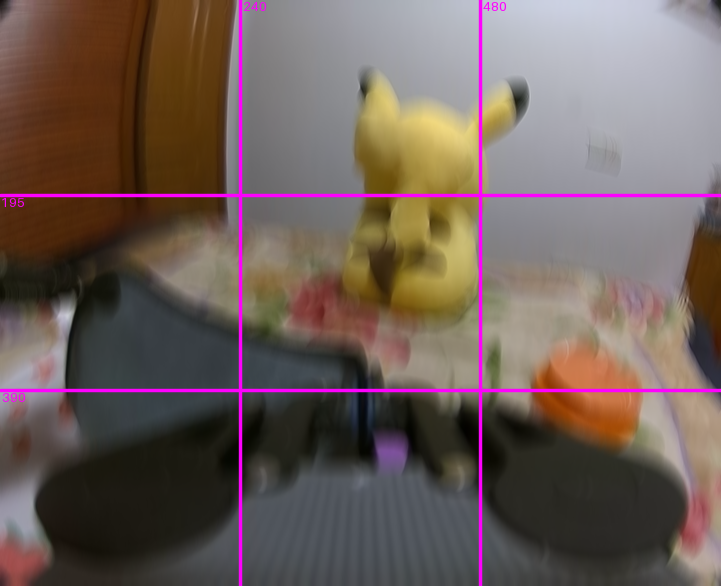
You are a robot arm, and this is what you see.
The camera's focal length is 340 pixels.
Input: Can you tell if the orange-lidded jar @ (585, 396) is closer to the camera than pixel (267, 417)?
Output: no
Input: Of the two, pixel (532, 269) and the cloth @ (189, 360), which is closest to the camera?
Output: the cloth @ (189, 360)
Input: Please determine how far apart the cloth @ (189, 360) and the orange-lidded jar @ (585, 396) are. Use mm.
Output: 230 mm
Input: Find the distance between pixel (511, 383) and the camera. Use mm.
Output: 393 mm
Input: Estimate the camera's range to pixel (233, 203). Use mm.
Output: 1855 mm
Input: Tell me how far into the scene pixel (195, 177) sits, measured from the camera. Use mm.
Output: 1566 mm
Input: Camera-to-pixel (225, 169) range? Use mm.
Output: 1753 mm
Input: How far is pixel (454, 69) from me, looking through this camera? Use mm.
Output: 1177 mm
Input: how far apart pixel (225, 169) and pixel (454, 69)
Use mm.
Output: 1365 mm
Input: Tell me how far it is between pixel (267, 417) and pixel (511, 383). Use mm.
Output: 387 mm
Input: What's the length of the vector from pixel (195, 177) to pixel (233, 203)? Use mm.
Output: 326 mm
